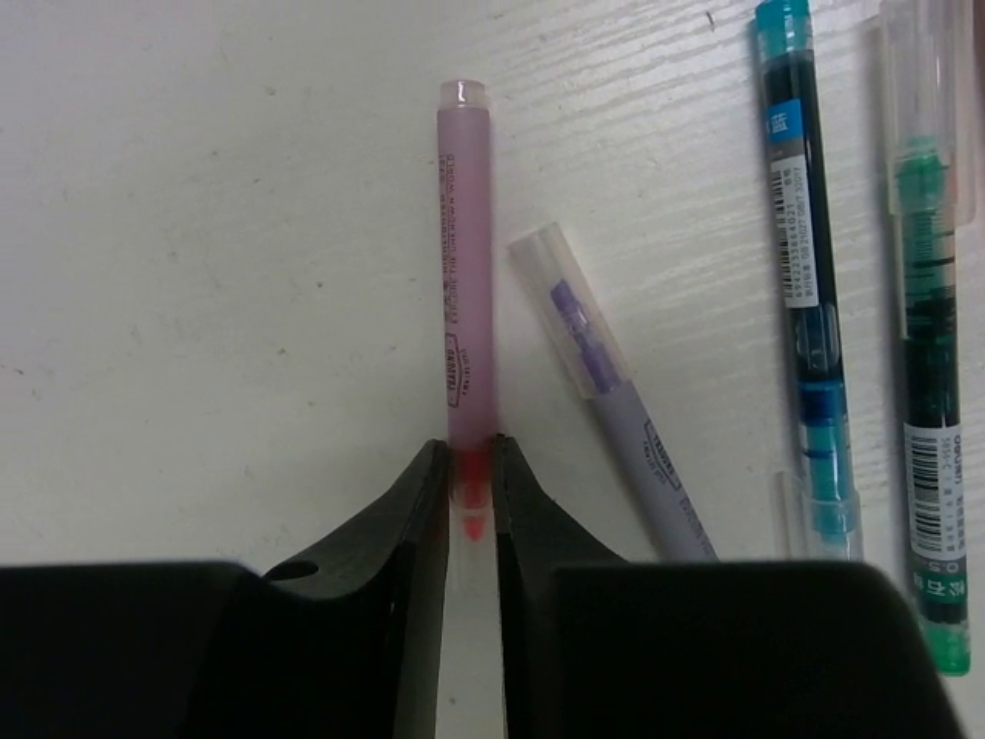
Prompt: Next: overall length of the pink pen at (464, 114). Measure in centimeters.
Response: 10.9 cm

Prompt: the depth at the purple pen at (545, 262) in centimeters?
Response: 13.6 cm

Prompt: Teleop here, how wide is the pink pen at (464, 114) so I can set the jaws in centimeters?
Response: 1.1 cm

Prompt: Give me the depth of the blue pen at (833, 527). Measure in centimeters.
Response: 13.1 cm

